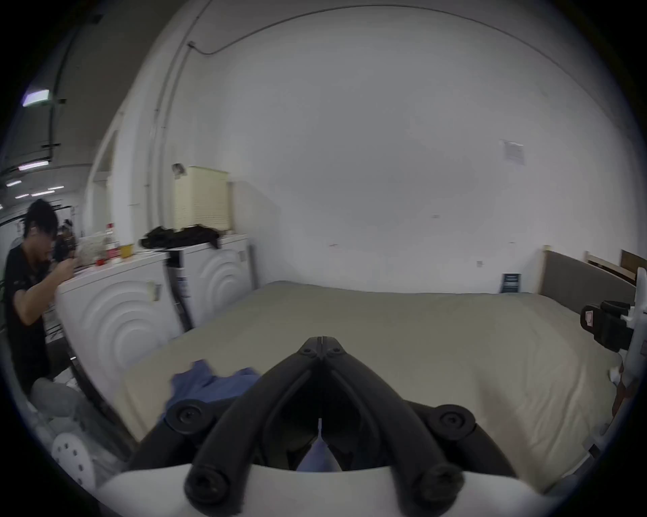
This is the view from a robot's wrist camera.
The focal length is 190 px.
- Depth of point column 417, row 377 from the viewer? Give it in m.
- Its depth is about 0.44 m.
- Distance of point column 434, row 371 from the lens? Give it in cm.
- Maybe 45 cm.
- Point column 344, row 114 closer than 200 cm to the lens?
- Yep
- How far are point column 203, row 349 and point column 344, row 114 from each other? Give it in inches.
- roughly 58 in
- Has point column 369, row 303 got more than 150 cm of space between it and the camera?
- Nope
